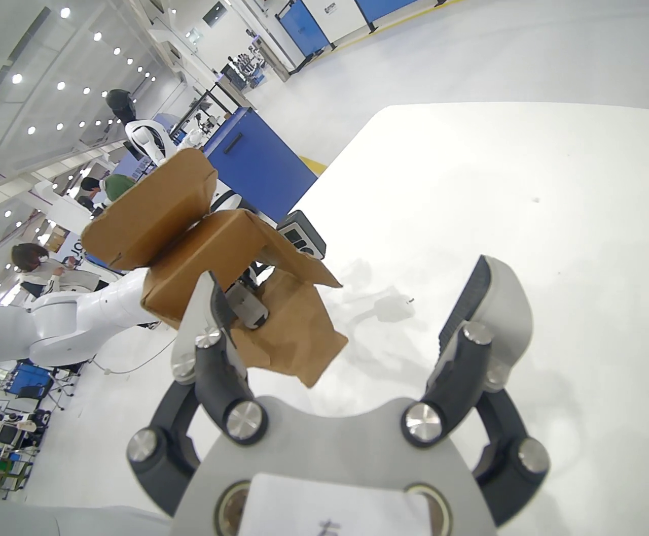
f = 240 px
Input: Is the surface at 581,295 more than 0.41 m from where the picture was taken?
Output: No
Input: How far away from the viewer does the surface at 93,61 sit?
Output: 4.15 m
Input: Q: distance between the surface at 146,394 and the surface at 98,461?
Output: 0.89 m
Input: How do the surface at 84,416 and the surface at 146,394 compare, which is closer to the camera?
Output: The surface at 146,394
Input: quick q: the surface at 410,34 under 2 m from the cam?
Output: No
